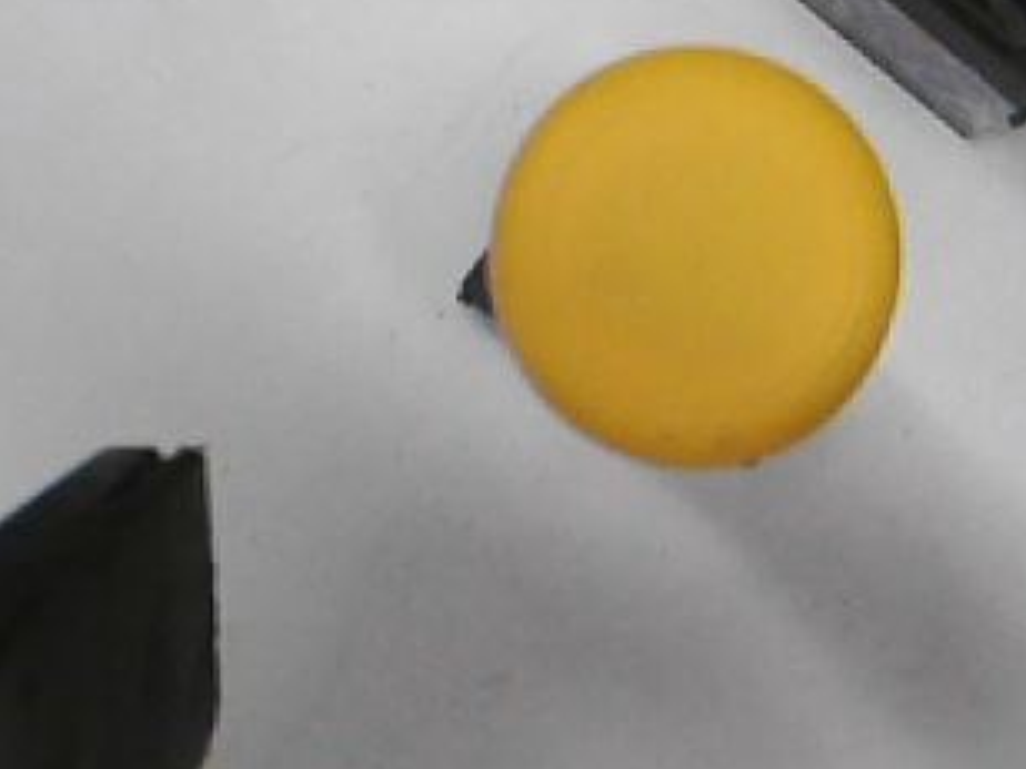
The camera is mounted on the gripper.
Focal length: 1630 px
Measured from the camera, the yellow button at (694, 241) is 0.15 meters away.
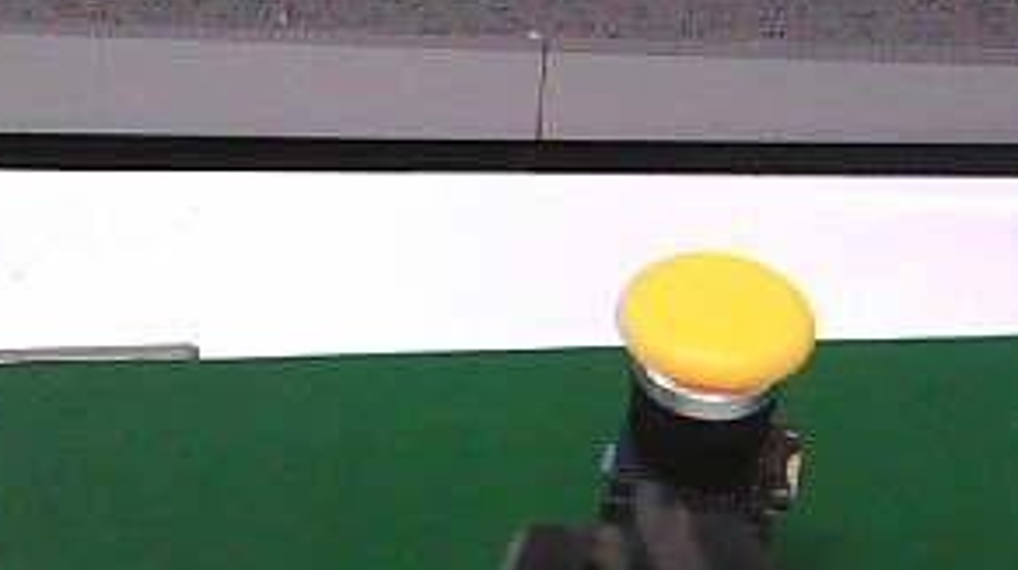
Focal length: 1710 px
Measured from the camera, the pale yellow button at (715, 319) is 0.33 meters away.
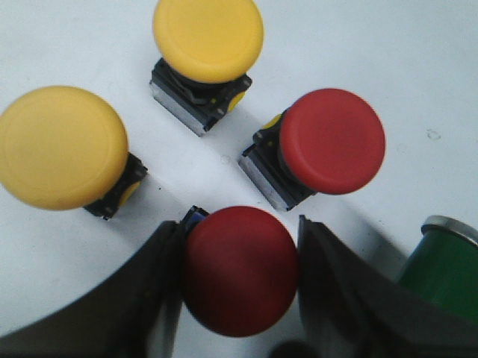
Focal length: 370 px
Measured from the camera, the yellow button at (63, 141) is 0.11 meters away.
